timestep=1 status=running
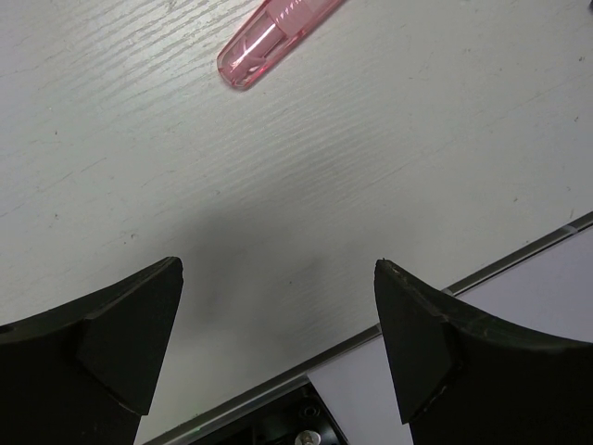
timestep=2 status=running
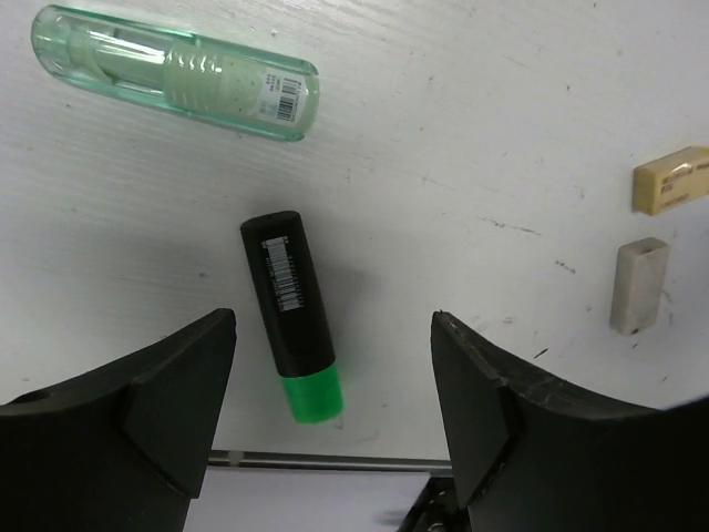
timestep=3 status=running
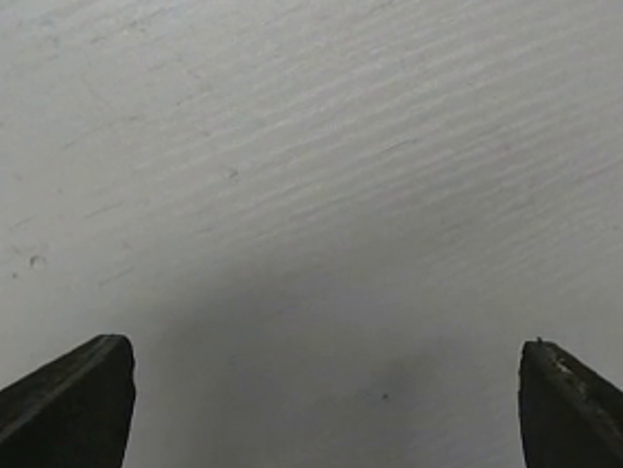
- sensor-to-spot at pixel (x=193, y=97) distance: 215 mm
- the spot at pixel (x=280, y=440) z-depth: 236 mm
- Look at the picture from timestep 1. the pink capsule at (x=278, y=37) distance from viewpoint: 181 mm
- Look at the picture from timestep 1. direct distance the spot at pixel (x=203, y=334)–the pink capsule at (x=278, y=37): 181 mm
